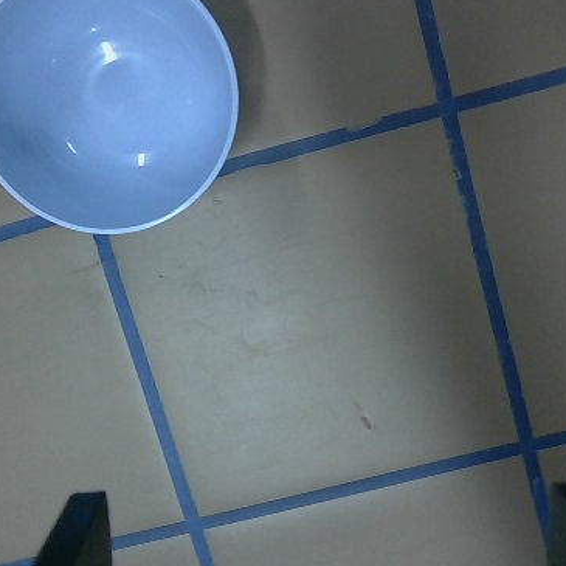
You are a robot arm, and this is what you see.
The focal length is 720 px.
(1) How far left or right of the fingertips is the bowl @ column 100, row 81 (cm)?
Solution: left: 12.0
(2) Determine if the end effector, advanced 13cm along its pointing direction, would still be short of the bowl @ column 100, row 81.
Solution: yes
